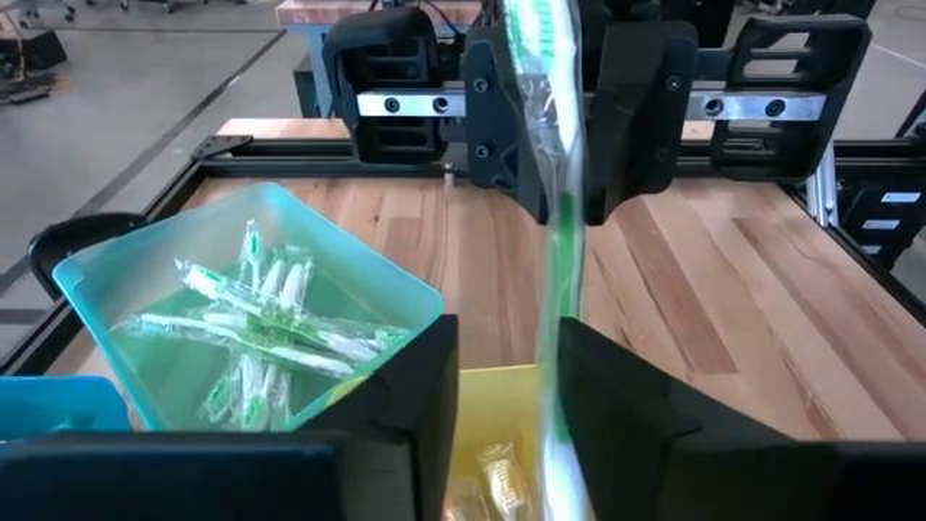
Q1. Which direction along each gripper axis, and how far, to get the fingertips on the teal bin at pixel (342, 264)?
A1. left: 119 millimetres, then down: 84 millimetres, then forward: 287 millimetres

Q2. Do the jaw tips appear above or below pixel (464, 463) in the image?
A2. above

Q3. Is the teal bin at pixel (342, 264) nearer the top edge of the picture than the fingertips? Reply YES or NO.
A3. YES

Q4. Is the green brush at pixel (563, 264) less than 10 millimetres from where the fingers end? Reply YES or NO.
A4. NO

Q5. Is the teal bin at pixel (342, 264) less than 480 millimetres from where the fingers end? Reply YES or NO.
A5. YES

